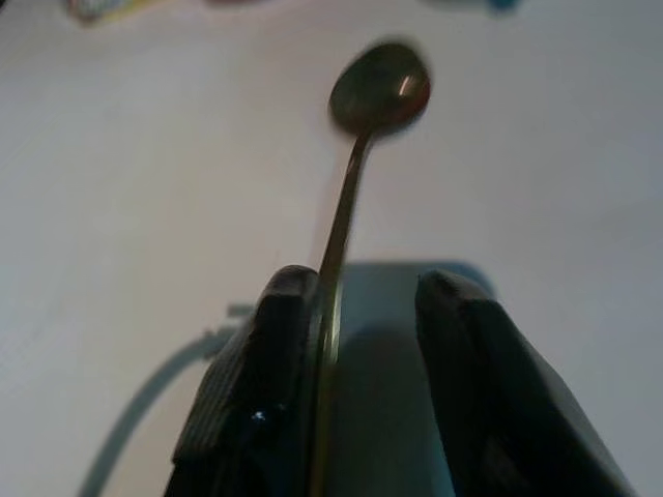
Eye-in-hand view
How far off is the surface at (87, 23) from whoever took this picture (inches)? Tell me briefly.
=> Approximately 13.5 inches.
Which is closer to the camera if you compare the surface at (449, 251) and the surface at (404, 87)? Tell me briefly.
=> Going with the surface at (449, 251).
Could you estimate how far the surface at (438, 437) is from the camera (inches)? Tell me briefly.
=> 3.0 inches from the camera.
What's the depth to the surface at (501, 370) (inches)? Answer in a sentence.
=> The depth is 2.5 inches.
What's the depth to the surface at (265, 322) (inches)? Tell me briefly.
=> Roughly 2.9 inches.
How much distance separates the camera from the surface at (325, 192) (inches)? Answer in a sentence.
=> That's 6.4 inches.
